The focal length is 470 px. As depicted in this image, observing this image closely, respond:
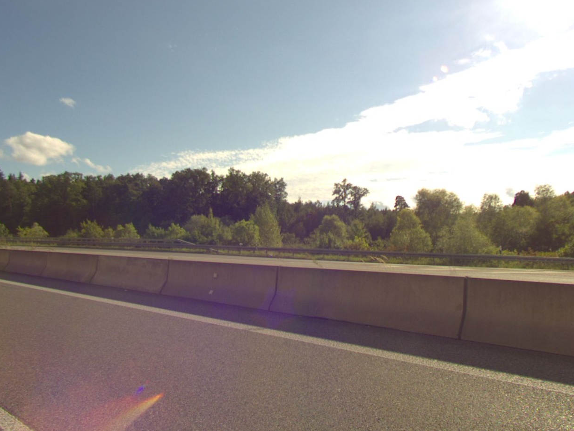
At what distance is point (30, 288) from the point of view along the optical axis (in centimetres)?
1225

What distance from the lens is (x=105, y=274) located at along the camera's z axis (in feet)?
41.8

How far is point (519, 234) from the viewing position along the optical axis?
48217 millimetres

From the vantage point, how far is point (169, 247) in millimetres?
44554

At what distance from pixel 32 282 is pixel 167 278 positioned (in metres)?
5.59

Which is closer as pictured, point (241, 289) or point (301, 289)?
point (301, 289)

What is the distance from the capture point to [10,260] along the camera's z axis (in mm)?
17761

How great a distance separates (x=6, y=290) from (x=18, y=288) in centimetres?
38

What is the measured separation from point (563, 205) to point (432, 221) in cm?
1863

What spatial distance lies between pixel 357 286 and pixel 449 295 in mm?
1535

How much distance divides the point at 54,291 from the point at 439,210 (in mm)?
42998

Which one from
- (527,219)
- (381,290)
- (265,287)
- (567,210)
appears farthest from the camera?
(527,219)

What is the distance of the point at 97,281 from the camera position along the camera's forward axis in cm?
1271

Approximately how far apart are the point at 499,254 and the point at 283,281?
28.4 metres

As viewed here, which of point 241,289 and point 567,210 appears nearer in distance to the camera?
point 241,289

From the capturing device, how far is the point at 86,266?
44.7 feet

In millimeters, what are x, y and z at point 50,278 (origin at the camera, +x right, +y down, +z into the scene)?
(-7439, 1917, 14755)

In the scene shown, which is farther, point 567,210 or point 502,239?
point 567,210

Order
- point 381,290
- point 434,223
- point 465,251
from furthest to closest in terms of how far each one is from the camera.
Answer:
point 434,223
point 465,251
point 381,290

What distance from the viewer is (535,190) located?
167 feet

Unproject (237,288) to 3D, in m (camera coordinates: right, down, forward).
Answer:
(-0.98, 1.40, 9.18)

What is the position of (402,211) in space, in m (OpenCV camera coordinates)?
(9.32, -0.35, 37.49)

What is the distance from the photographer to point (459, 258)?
98.1 ft
